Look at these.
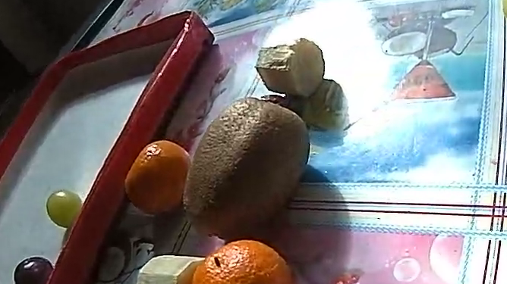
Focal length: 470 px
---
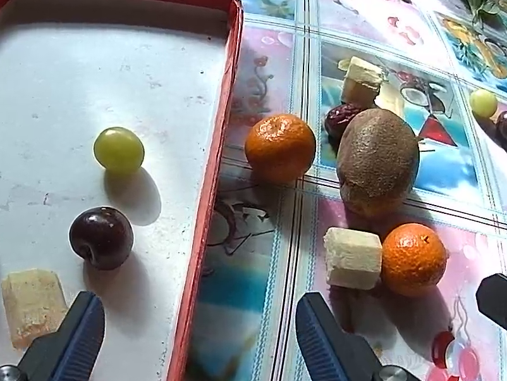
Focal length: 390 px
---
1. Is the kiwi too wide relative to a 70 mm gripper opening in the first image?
no
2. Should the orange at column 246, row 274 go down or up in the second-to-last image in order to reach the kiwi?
up
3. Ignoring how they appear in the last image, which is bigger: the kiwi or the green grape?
kiwi
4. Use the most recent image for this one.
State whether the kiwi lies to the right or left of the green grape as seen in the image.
right
